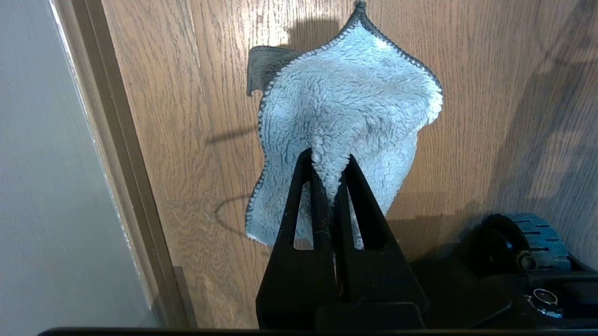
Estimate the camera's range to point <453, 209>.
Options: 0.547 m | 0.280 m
0.547 m
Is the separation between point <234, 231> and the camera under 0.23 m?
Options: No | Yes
No
